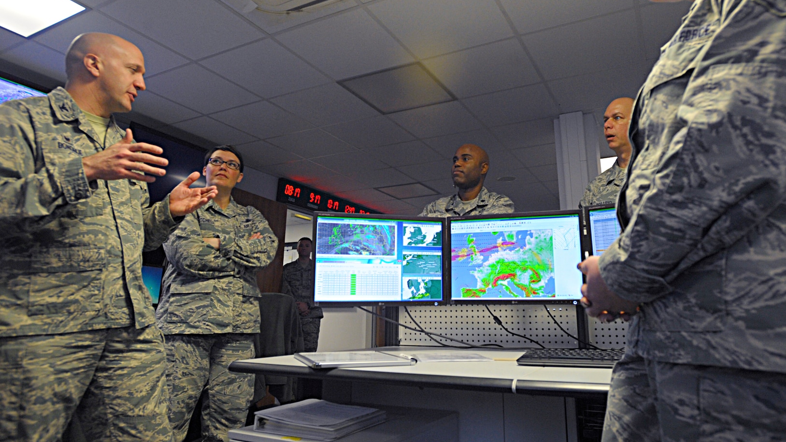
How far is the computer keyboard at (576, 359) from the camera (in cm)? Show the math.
Endpoints: (519, 356), (620, 358)
True size ≈ 26.7 cm
Size in the image = √((620 − 519)² + (358 − 356)²) = 101 px
Focal length ≈ 470 px
Distance from the camera = focal length × true size ÷ size in the image = 470 × 26.7 ÷ 101 = 124.2 cm
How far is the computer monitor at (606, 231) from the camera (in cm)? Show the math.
Endpoints: (595, 207), (600, 255)
True size ≈ 15.2 cm
Size in the image = √((600 − 595)² + (255 − 207)²) = 48 px
Distance from the camera = focal length × true size ÷ size in the image = 470 × 15.2 ÷ 48 = 148.8 cm
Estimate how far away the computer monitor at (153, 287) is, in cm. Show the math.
Endpoints: (156, 266), (152, 304)
True size ≈ 28.0 cm
Size in the image = √((156 − 152)² + (304 − 266)²) = 38 px
Distance from the camera = focal length × true size ÷ size in the image = 470 × 28.0 ÷ 38 = 346.3 cm
